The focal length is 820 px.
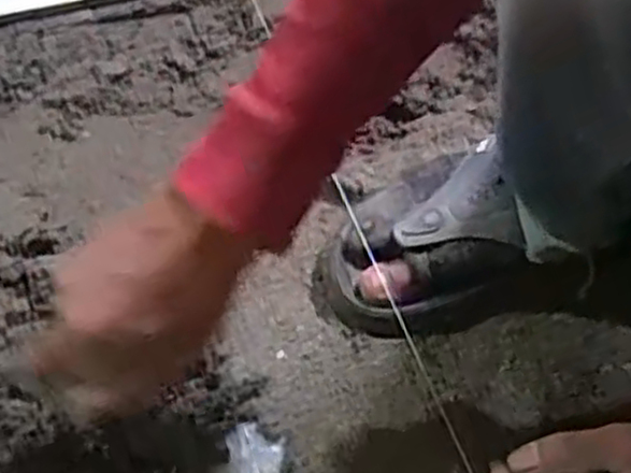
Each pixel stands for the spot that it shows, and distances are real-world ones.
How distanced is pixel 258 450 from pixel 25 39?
1.249ft

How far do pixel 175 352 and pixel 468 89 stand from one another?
0.39 meters

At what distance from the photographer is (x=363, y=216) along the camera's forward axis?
0.59 metres

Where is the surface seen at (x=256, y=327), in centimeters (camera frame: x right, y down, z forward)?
(-4.2, 6.5, 57.4)

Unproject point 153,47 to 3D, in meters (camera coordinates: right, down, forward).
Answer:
(-0.130, -0.150, 0.682)

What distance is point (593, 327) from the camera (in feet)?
1.93

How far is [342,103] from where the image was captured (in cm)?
40.2

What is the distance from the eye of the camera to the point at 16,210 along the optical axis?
610 millimetres

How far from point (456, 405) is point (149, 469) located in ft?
0.67

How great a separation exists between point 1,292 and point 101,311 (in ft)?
0.62

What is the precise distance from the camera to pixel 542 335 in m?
0.58

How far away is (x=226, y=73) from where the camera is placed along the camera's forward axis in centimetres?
67.3

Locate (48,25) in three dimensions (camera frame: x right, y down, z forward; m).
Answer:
(-0.213, -0.166, 0.680)

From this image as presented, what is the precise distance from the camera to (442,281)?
569mm

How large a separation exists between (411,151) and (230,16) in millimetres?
189

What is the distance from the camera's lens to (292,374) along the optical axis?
55.4 centimetres

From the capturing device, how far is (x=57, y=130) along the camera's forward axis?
64.8cm

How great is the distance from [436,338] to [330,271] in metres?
0.09
